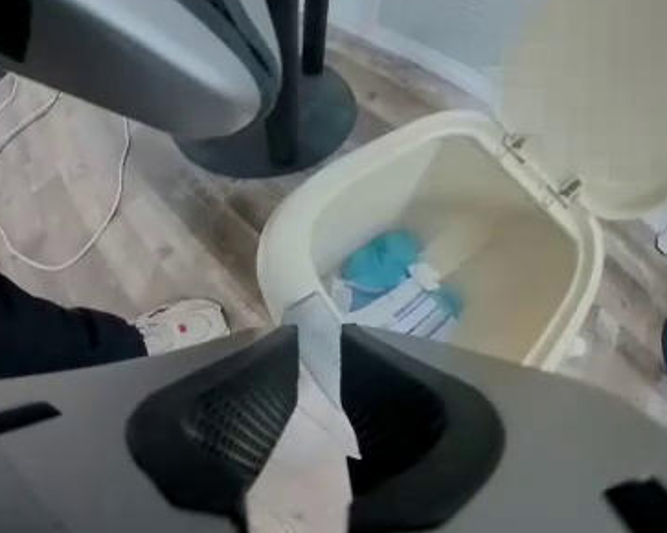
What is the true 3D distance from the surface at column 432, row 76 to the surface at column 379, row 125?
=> roughly 0.378 m
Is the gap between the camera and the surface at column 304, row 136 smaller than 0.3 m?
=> no
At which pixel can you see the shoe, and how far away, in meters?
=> column 177, row 322, 0.522 m
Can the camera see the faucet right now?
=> no
